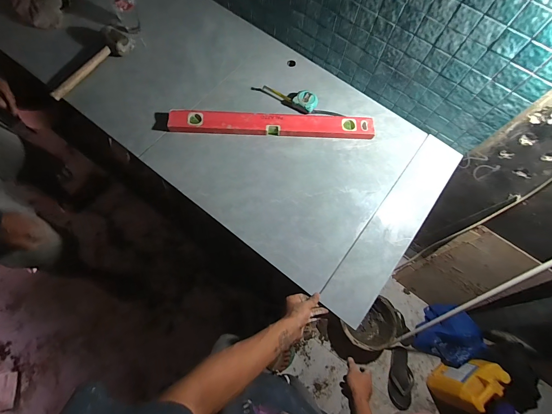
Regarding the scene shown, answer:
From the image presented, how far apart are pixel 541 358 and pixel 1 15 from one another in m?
2.62

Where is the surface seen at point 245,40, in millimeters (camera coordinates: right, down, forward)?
(-101, -548, 927)

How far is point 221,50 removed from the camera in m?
0.91

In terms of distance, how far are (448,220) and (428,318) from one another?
2.258 feet

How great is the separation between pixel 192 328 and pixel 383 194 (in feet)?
3.48

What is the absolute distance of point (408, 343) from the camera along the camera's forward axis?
4.720 ft

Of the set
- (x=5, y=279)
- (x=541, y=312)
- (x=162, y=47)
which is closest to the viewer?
(x=162, y=47)

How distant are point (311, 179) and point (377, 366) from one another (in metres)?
1.14

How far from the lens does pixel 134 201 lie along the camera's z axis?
144.0 centimetres

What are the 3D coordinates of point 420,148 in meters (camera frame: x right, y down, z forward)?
(0.420, -0.169, 0.819)

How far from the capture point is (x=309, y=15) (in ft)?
2.60

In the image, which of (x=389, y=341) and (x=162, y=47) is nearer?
(x=162, y=47)

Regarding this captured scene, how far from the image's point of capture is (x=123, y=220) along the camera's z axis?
143.3 centimetres

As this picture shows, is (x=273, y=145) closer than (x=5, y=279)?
Yes

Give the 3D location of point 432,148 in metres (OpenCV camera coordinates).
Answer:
(0.452, -0.169, 0.813)

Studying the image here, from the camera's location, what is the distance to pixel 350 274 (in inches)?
27.27

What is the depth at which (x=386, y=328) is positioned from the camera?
1.34 m

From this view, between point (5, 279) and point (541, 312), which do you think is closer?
point (541, 312)

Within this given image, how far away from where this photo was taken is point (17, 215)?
2.273 ft

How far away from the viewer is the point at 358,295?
0.68 m

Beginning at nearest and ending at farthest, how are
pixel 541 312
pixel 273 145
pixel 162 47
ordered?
1. pixel 273 145
2. pixel 162 47
3. pixel 541 312

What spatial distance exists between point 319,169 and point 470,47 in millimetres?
423

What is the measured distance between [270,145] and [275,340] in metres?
0.50
